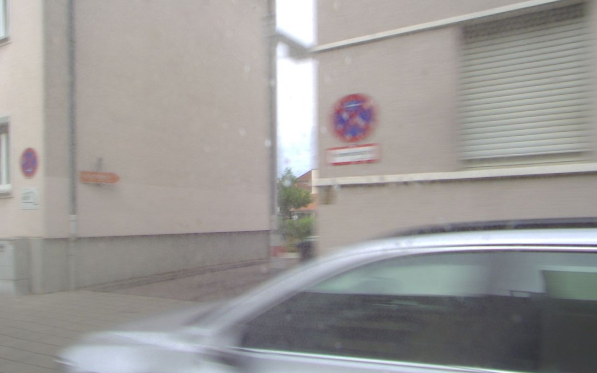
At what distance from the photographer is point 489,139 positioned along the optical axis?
18.0ft

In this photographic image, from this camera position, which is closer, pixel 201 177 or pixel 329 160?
pixel 329 160

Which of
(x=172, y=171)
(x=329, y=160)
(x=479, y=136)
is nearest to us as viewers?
(x=479, y=136)

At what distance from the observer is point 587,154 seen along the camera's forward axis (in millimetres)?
5125

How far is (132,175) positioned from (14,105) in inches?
112

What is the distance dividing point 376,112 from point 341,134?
46 cm

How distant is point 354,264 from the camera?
1897 mm

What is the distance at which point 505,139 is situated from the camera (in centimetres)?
544

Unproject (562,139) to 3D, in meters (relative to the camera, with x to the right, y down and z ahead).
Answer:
(2.62, -0.44, 5.21)

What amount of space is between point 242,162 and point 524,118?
10.9m

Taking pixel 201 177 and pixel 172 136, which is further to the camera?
pixel 201 177

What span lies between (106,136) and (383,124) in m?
7.00

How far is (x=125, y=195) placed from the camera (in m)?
10.9

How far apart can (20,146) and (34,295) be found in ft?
9.70

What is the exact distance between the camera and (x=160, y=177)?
1196cm

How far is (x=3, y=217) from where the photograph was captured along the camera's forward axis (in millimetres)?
9634

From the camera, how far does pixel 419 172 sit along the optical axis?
18.5 feet

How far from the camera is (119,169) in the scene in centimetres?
1070

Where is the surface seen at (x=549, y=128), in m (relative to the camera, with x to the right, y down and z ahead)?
(2.51, -0.55, 5.25)

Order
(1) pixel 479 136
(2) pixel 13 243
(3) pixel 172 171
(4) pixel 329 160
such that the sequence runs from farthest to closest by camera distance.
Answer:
(3) pixel 172 171 → (2) pixel 13 243 → (4) pixel 329 160 → (1) pixel 479 136

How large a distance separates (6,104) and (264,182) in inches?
342

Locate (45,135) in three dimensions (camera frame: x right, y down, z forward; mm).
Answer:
(-4956, -973, 9095)
